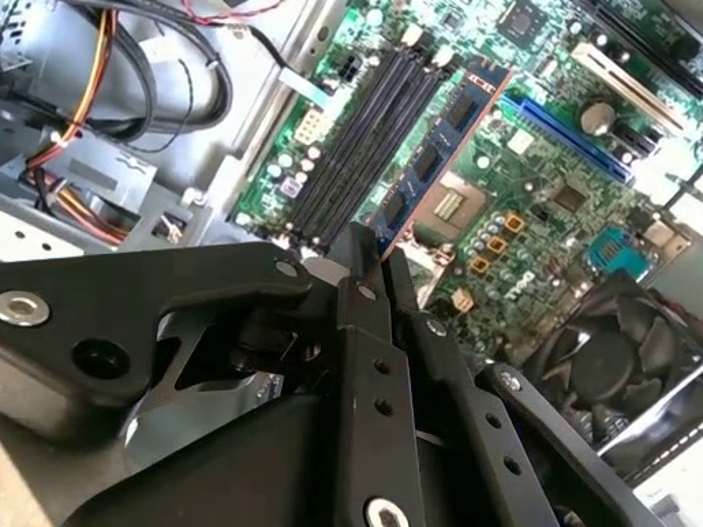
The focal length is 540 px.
Input: The point at 280,70 vs the point at 459,230, which is nearer the lens?
Output: The point at 280,70.
Input: Need depth of the point at 352,452 from the camera. Roughly is fine.
Output: About 0.07 m.
Input: Give me the range from the camera to the point at 52,142. Roughly is fine.
Output: About 0.29 m.
Input: What's the distance to the point at 441,40 from the camera position? Roughly is fine.
Output: About 0.31 m.
Input: What is the direct line distance between the point at 621,53 and the point at 52,142? Roughly is fine.
Output: About 0.32 m.
Input: Need depth of the point at 621,53 from the camera. Roughly is fine.
Output: About 0.31 m.
Input: Guess how far the point at 400,97 is from the lens. Roughly is fine.
Output: About 0.32 m.
